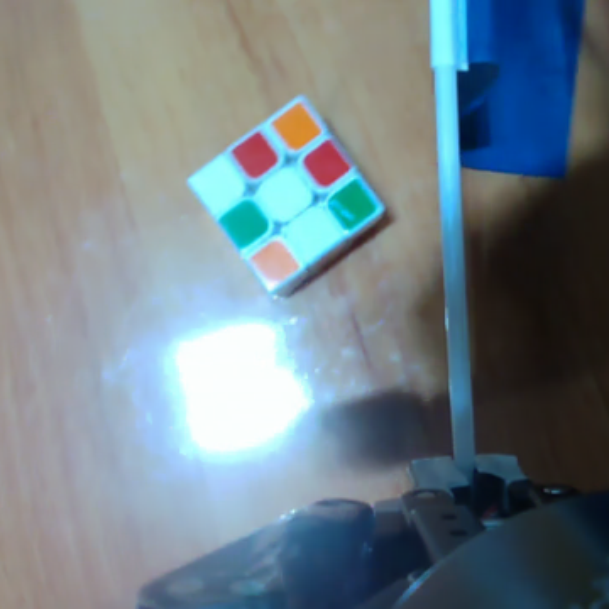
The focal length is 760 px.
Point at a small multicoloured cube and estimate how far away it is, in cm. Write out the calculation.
Position in the image: (281, 188)
Endpoints: (243, 137), (333, 256)
Apparent size = sqrt((333 - 243)**2 + (256 - 137)**2) = 149 px
Real size ~ 5.6 cm
Depth = focal length * real size / apparent size = 760 * 5.6 / 149 = 28.6 cm
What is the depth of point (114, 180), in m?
0.348
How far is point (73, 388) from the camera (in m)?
0.345
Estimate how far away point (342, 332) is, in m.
0.346
